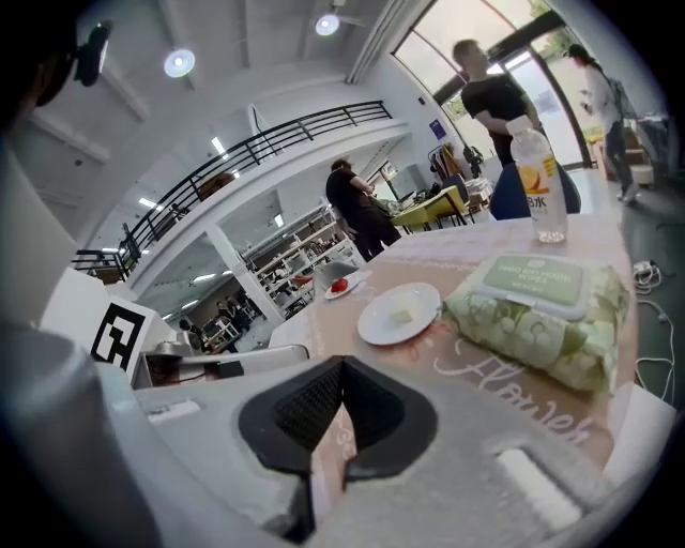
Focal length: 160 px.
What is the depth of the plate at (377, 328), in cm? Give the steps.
Real span ≈ 14.8 cm
Opposite edges: (359, 334), (439, 294)
Apparent span = √((439 - 359)² + (334 - 294)²) = 89 px
Distance from the camera = focal length × real span / apparent span = 160 × 14.8 / 89 = 26.6 cm
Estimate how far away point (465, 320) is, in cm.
13.5
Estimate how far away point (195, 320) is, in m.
4.41
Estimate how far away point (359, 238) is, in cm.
210.7
